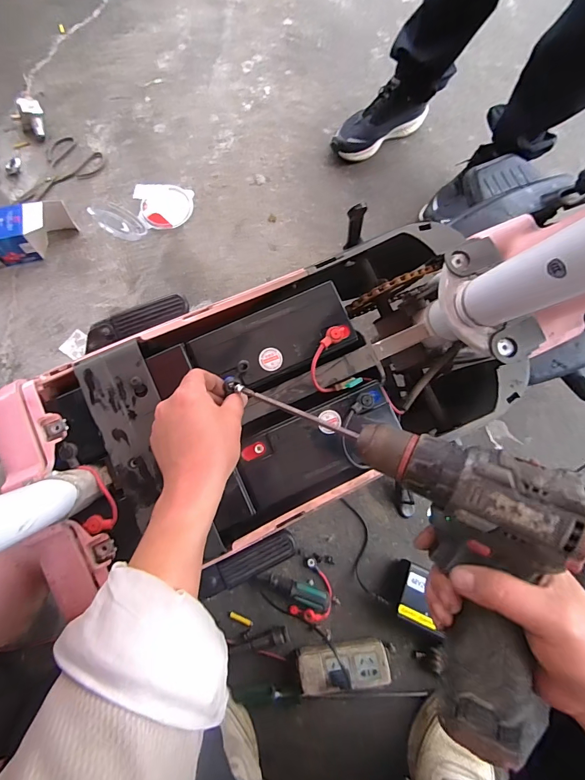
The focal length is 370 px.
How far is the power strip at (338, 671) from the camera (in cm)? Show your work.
Endpoints: (298, 674), (389, 661)
Actual span ≈ 13.5 cm
Span in the image = √((389 − 298)² + (674 − 661)²) = 92 px
Depth = focal length × actual span ÷ span in the image = 370 × 13.5 ÷ 92 = 54.3 cm
